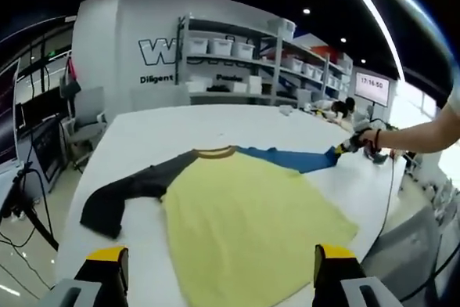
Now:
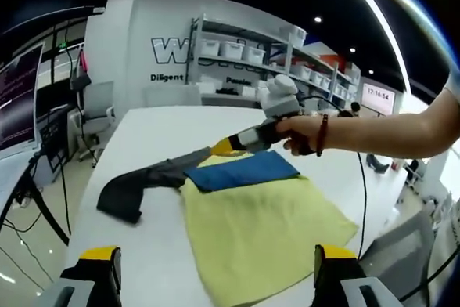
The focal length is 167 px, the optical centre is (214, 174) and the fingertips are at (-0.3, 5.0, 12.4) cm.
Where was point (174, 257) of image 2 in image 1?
[154, 273]
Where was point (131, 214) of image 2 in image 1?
[112, 228]
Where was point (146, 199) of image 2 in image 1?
[127, 212]
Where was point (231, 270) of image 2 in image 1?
[216, 286]
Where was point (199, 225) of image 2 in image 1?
[182, 237]
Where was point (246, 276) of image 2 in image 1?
[232, 291]
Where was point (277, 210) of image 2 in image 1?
[268, 215]
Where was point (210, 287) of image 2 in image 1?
[192, 305]
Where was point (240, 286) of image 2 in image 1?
[226, 303]
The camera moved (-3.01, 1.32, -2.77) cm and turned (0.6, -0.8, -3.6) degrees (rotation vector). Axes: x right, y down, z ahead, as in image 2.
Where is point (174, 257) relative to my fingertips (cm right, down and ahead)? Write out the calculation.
Match in image 1: (154, 273)
Lens distortion: too large to triangulate
Depth by eye ≈ 22.4 cm
Right of the camera ≈ -6.2 cm
Down from the camera ≈ 12.4 cm
From the fingertips = (right, down, depth) - fingertips = (-6.2, 12.4, 22.4) - (-0.3, 5.0, 12.4) = (-5.9, 7.4, 10.0) cm
Would the fingertips close on that exact spot? no
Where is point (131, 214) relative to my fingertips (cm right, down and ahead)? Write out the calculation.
Match in image 1: (112, 228)
Lens distortion: too large to triangulate
Depth by eye ≈ 27.1 cm
Right of the camera ≈ -15.2 cm
Down from the camera ≈ 7.2 cm
From the fingertips = (right, down, depth) - fingertips = (-15.2, 7.2, 27.1) - (-0.3, 5.0, 12.4) = (-14.9, 2.2, 14.7) cm
Would the fingertips close on that exact spot? no
